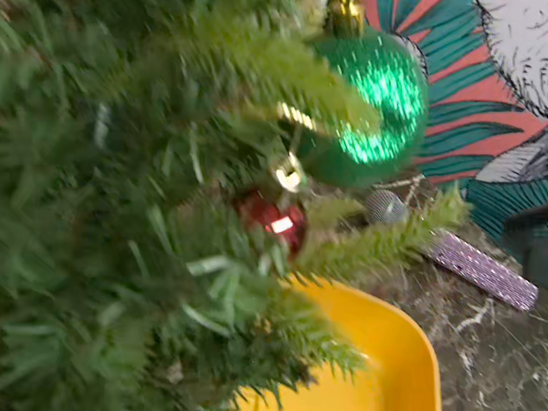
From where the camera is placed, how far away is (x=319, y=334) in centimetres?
17.7

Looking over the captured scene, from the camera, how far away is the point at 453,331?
1.718 feet

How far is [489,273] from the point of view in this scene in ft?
1.87

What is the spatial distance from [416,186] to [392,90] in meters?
0.58

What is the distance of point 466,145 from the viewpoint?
73.7 centimetres

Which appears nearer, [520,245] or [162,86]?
[162,86]

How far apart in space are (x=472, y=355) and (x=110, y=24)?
1.639 ft

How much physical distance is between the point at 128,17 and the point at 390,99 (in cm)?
8.5

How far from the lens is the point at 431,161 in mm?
794

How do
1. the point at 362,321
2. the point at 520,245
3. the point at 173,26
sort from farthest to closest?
the point at 362,321 > the point at 520,245 > the point at 173,26

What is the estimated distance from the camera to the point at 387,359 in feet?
1.46

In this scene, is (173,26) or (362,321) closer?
(173,26)

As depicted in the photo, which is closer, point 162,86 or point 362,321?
point 162,86

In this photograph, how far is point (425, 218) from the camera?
0.635 ft

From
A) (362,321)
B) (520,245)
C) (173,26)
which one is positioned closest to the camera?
(173,26)

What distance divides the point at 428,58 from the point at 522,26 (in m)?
0.16

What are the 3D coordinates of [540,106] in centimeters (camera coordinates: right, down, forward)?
(38.9, -13.6, 63.4)

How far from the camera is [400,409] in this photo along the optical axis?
1.354 ft

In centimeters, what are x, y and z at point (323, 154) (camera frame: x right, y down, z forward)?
(1.8, -1.7, 16.1)

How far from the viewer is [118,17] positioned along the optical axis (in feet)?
0.48

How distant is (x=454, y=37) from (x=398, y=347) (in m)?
0.49

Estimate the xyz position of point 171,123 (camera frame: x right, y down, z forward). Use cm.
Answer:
(-3.3, -2.6, 16.2)

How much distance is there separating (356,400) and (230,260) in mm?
354
